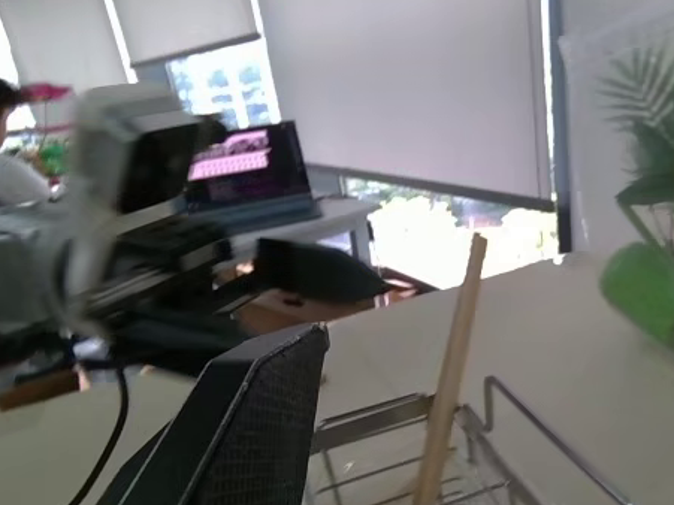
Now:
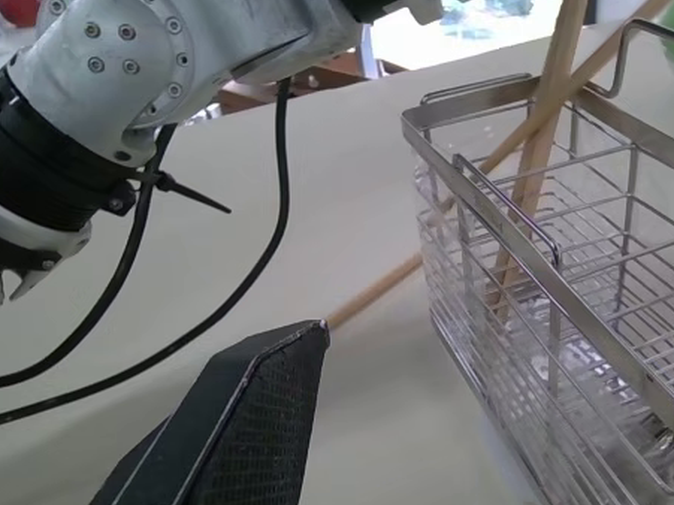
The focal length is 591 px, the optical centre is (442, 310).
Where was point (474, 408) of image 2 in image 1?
out of view
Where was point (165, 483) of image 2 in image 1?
on the gripper
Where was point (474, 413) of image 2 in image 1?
out of view
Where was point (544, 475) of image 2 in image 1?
out of view
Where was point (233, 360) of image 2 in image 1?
on the gripper
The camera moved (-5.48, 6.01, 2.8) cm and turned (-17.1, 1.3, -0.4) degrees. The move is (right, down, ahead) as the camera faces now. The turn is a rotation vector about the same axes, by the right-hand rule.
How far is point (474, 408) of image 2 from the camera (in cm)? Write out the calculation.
Same point in image 1: out of view, so can't triangulate
Depth by eye ~ 31.2 cm
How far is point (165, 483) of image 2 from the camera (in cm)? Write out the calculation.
Same point in image 1: it moves with the camera, so can't triangulate
Depth by eye ~ 5.8 cm
